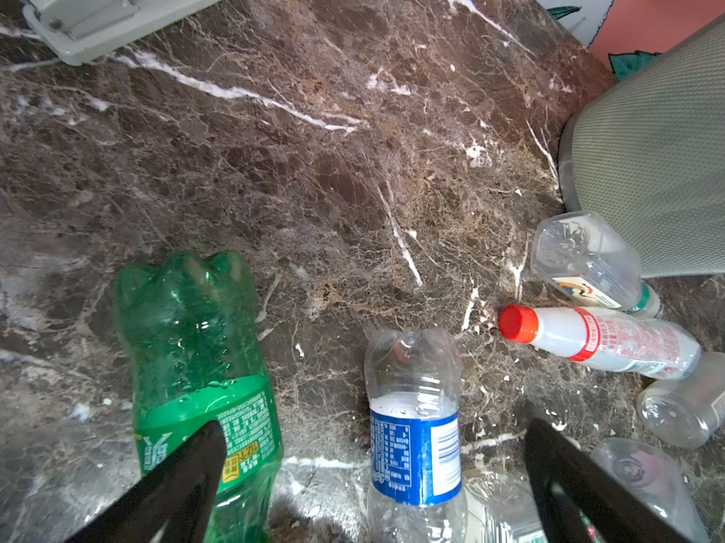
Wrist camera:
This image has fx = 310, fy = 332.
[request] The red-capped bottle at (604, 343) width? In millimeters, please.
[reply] About 52 millimeters across.
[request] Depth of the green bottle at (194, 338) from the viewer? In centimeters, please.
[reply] Roughly 13.9 centimeters.
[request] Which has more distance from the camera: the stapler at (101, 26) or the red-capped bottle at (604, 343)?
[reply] The red-capped bottle is further away.
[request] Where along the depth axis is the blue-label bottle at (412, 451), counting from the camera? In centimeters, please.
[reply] It's 17.2 centimeters away.
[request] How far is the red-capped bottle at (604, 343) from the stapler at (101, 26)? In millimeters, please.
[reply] Somewhere around 421 millimeters.
